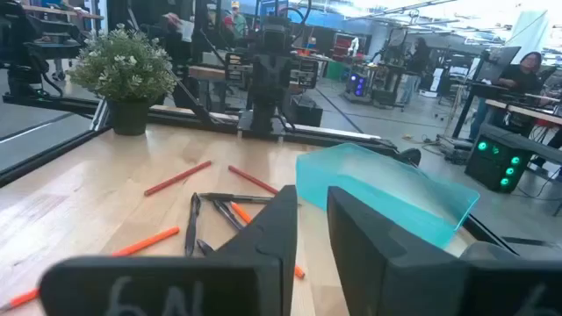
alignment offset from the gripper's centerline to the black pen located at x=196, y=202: 13.8 centimetres left; 15.8 centimetres down
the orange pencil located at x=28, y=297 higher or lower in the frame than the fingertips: lower
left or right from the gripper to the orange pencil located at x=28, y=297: left
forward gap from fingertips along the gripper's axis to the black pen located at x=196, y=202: 28.0 centimetres
